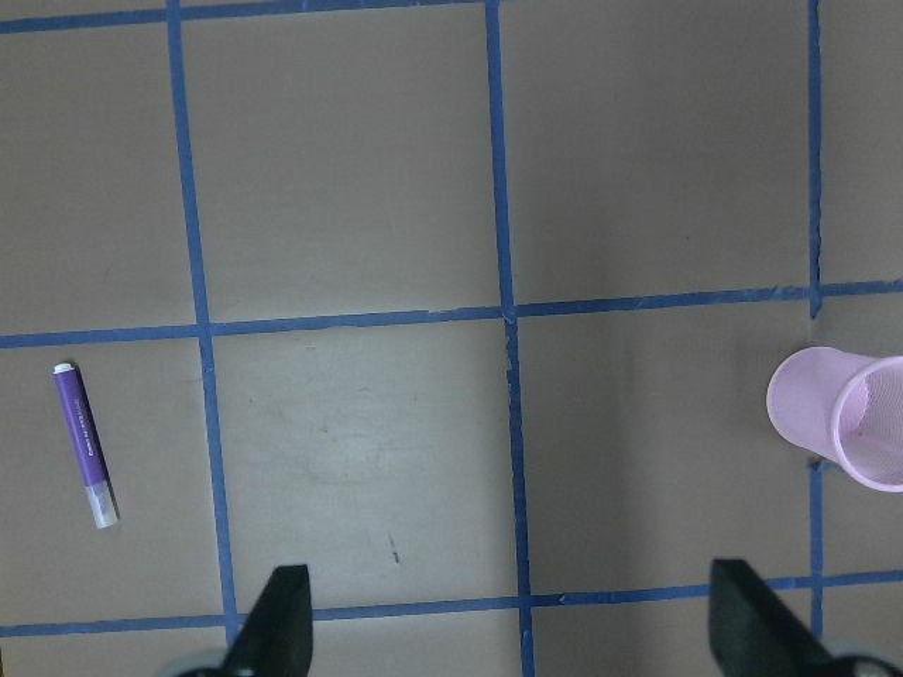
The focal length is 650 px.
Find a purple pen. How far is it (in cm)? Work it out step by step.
Location: (76, 409)
Edge pixels: (63, 363), (109, 525)
Size in the image = √((109 − 63)² + (525 − 363)²) = 168 px
Actual size ≈ 13.6 cm
Distance from the camera = focal length × actual size ÷ size in the image = 650 × 13.6 ÷ 168 = 52.6 cm
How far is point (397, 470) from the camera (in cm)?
52.6
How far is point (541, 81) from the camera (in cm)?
49.8
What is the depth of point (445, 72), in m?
0.50
